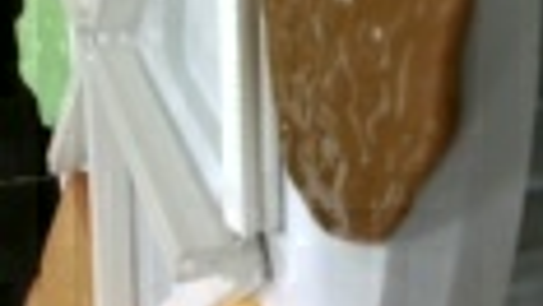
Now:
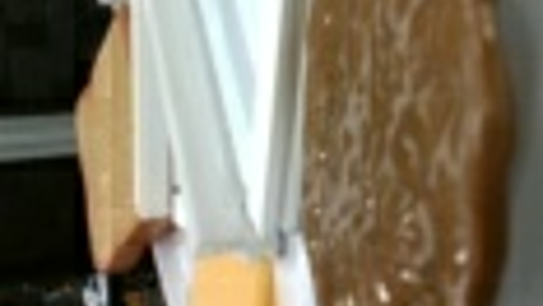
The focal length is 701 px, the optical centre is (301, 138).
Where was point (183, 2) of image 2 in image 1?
[138, 79]
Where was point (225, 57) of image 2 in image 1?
[184, 111]
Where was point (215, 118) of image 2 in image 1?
[181, 157]
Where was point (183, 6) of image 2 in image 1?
[139, 82]
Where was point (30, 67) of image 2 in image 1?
out of view
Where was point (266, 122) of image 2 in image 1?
[234, 102]
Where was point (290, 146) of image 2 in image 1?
[261, 126]
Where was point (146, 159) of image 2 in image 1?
[108, 284]
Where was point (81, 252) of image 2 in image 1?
out of view
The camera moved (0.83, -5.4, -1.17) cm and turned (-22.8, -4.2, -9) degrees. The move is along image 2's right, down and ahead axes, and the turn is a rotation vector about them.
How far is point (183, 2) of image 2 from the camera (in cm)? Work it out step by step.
In image 1: (138, 79)
Lens distortion: small
Corrected for the turn = (138, 79) rotated by (22.8, 4.2, 9) degrees = (210, -249)
Disparity in y = -249 - 2 = -251 px
Pixels from centre = -249 - 138 = -387 px
Depth = (focal length * move down - pixels from centre * move ahead) / disparity = (701 * (-5.4) - (-387) * (-1.17)) / (-251) = (-3785.4 - 452.79) / (-251) = -4238.19 / (-251) = 16.9 cm
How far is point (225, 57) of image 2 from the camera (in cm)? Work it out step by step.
In image 1: (184, 111)
Lens distortion: small
Corrected for the turn = (184, 111) rotated by (22.8, 4.2, 9) degrees = (257, -203)
Disparity in y = -203 - 57 = -260 px
Pixels from centre = -203 - 138 = -341 px
Depth = (focal length * move down - pixels from centre * move ahead) / disparity = (701 * (-5.4) - (-341) * (-1.17)) / (-260) = (-3785.4 - 398.97) / (-260) = -4184.37 / (-260) = 16.1 cm
